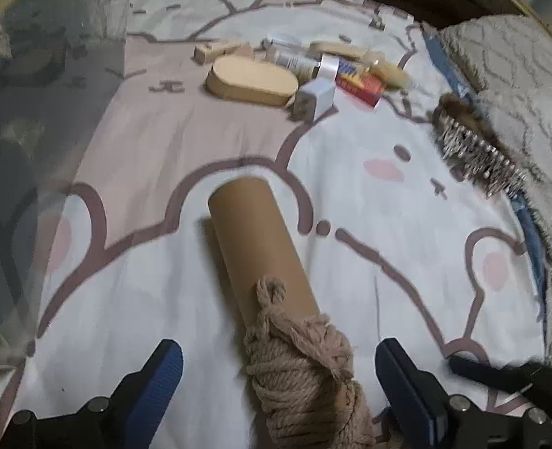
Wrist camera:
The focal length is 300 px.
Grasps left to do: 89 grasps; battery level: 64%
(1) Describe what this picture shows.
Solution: A brown cylinder with cord wrapped around one end lies on a patterned white sheet between black gripper fingers, with a cluster of small objects farther back.
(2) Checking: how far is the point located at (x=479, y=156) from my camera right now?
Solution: About 28.3 centimeters.
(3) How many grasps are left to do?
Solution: 89 grasps
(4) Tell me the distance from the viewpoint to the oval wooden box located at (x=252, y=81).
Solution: About 25.9 centimeters.
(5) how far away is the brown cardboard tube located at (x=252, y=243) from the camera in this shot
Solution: About 15.4 centimeters.
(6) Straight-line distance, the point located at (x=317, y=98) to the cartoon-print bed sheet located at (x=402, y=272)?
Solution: About 17.1 centimeters.
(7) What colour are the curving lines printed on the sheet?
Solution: Greyish brown
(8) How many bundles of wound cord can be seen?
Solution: There is one bundle of wound cord.
